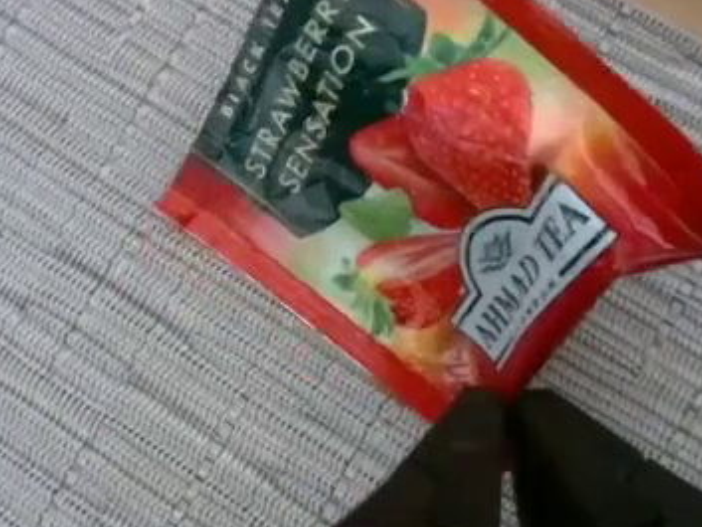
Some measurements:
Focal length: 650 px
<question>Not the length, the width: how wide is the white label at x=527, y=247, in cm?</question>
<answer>1.6 cm</answer>
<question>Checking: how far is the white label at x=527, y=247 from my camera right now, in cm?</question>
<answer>9.4 cm</answer>
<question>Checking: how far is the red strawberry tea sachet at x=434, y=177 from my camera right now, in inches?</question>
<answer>3.8 in</answer>
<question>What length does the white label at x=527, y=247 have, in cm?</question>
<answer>2.6 cm</answer>
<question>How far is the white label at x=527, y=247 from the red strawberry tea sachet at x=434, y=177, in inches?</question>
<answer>0.7 in</answer>
